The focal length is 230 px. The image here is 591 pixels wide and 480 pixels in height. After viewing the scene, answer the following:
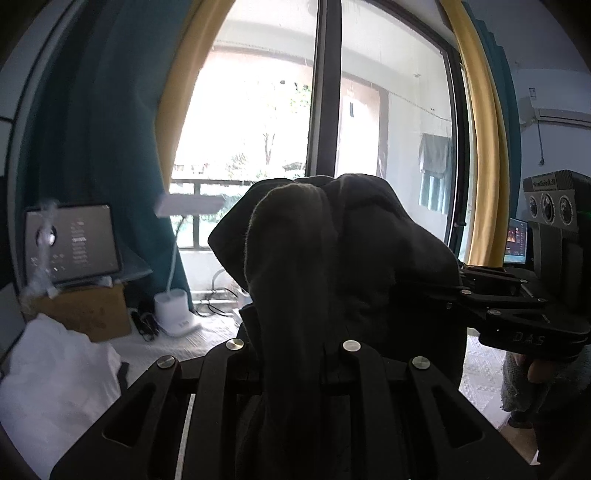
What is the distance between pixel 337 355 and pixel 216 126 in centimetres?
69.3

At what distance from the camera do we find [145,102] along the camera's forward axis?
302mm

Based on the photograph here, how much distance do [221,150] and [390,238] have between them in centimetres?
62.0

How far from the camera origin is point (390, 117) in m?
0.793

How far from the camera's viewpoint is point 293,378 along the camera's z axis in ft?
0.208

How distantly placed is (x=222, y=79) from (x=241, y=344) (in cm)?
75.5

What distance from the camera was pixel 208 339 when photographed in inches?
17.72

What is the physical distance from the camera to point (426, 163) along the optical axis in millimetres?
923

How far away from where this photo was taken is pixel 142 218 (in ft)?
1.306

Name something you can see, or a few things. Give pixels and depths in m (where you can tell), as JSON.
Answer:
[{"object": "tablet", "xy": [72, 246]}, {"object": "white desk lamp", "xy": [177, 310], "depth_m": 0.470}, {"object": "white table", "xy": [207, 336], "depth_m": 0.460}, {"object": "dark grey fleece garment", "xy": [332, 259]}]

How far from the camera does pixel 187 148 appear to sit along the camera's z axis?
1.895 ft

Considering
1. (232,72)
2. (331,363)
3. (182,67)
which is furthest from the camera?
(232,72)

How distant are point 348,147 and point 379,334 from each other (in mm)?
769

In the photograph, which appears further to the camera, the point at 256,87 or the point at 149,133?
the point at 256,87

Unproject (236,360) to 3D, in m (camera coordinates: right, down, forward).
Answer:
(-0.020, 0.042, 0.072)

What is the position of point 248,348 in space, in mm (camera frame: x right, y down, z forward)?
(-17, 39, 77)

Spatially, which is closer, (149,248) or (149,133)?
(149,133)

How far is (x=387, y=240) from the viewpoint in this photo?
0.442ft
